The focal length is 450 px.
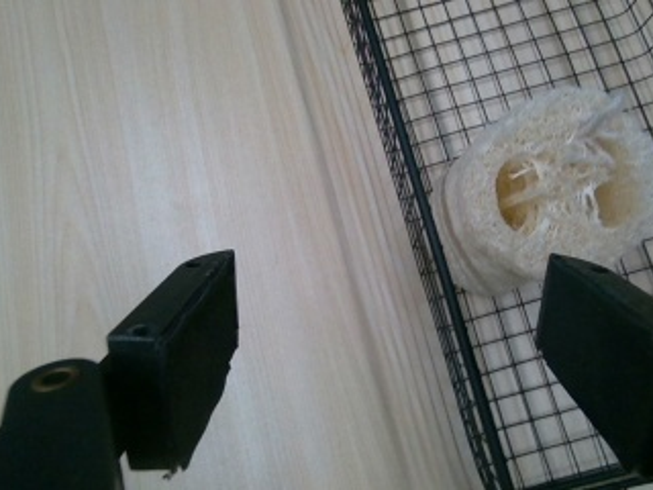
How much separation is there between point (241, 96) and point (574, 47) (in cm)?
18.2

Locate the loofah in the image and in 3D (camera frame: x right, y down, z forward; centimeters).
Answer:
[551,188], at (7.2, -1.8, 13.8)

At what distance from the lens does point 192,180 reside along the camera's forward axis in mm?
242

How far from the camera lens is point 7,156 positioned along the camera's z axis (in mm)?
258

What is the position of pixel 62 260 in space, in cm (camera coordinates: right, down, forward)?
(-14.1, 0.8, 24.2)

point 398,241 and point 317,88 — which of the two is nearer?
point 398,241

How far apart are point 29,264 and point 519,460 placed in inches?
10.54

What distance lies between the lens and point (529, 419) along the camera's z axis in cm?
20.1

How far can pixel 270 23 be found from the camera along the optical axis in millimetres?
255

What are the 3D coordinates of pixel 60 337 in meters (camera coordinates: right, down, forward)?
(-0.138, 0.048, 0.235)

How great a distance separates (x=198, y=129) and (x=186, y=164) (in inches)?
0.82

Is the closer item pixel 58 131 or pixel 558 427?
pixel 558 427

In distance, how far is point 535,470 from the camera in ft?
0.65

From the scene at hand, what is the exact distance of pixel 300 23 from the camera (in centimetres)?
25.2

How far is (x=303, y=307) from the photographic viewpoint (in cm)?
22.3

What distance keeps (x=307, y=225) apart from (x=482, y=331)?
0.10 meters

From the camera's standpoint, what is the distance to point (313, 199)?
0.23m

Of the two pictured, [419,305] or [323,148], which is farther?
[323,148]
